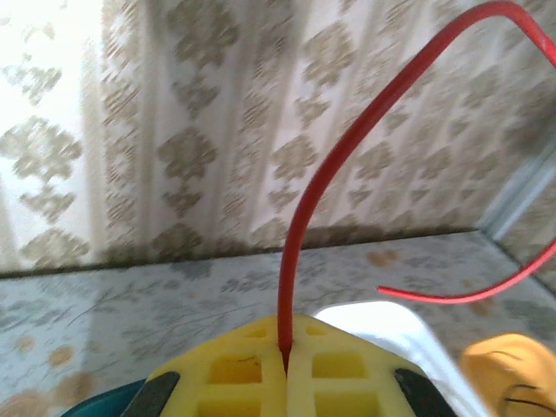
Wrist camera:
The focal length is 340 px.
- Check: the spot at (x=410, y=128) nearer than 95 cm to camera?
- Yes.
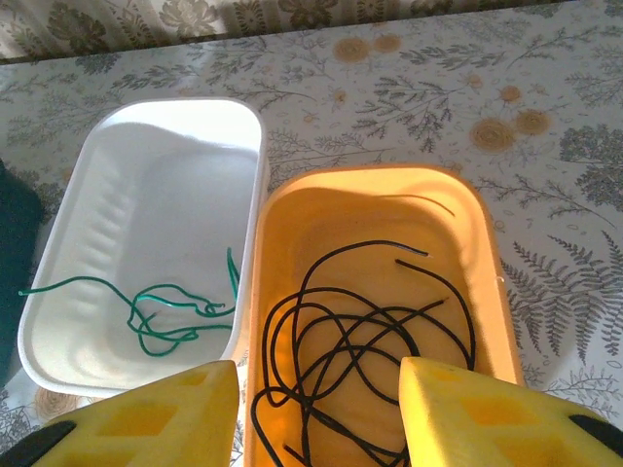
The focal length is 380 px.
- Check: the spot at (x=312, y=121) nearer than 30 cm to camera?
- No.
